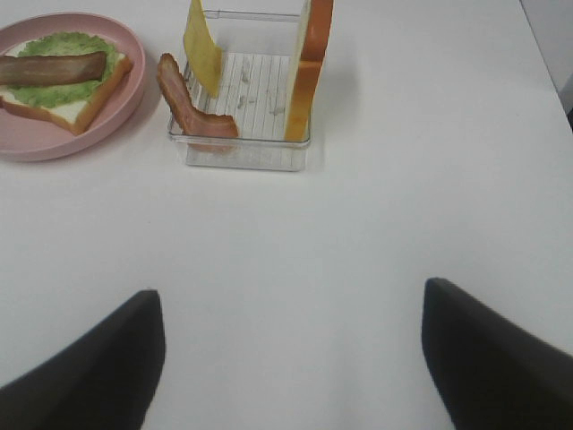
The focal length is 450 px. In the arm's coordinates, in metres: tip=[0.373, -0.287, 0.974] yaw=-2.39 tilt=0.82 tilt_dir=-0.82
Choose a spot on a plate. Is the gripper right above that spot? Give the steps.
Plate: pixel (27, 139)
Where the gripper would land: (277, 382)
Error right in the image ≈ -0.254 m
Error up in the image ≈ 0.232 m
Image right, in the arm's axes = (cos(yaw), sin(yaw)) = (cos(-2.39), sin(-2.39)) = (-0.731, -0.683)
Image up, in the arm's axes = (-sin(yaw), cos(yaw)) = (0.683, -0.731)
Move = error right × image right + error up × image up = -0.254 × (-0.731, -0.683) + 0.232 × (0.683, -0.731) = (0.344, 0.004) m
New position = tip + move = (0.373, -0.287) + (0.344, 0.004) = (0.717, -0.283) m
Length of the move = √(0.344² + 0.004²) = 0.344 m
Lined up (within 0.02 m)? 0.344 ≥ 0.02, so no
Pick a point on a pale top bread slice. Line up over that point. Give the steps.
Pale top bread slice: pixel (74, 116)
Where the gripper would land: (277, 382)
Error right in the image ≈ -0.202 m
Error up in the image ≈ 0.246 m
Image right, in the arm's axes = (cos(yaw), sin(yaw)) = (cos(-2.39), sin(-2.39)) = (-0.731, -0.683)
Image up, in the arm's axes = (-sin(yaw), cos(yaw)) = (0.683, -0.731)
Move = error right × image right + error up × image up = -0.202 × (-0.731, -0.683) + 0.246 × (0.683, -0.731) = (0.316, -0.042) m
New position = tip + move = (0.373, -0.287) + (0.316, -0.042) = (0.689, -0.329) m
Length of the move = √(0.316² + (-0.042)²) = 0.319 m
Lined up before the move (within 0.02 m)? 0.319 ≥ 0.02, so no
